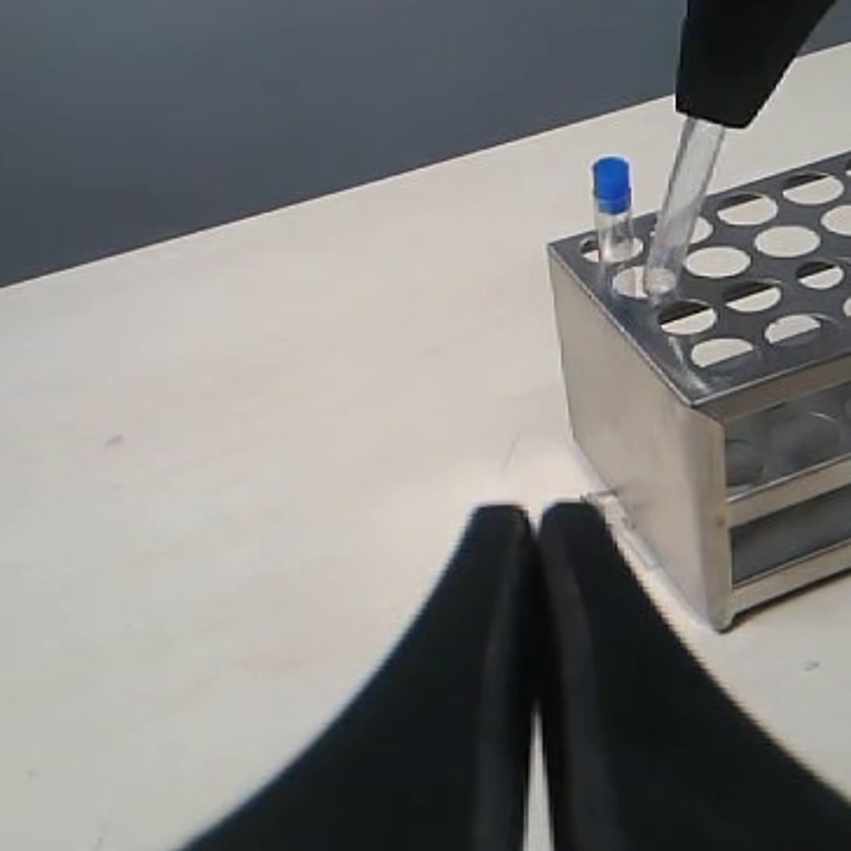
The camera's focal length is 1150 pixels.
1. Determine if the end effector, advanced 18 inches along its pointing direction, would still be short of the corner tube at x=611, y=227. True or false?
False.
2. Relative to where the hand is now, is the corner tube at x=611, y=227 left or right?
Hmm, right.
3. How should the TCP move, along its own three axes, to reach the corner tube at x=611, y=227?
Move the gripper 1.1 inches right, 1.8 inches down and 10.5 inches forward.
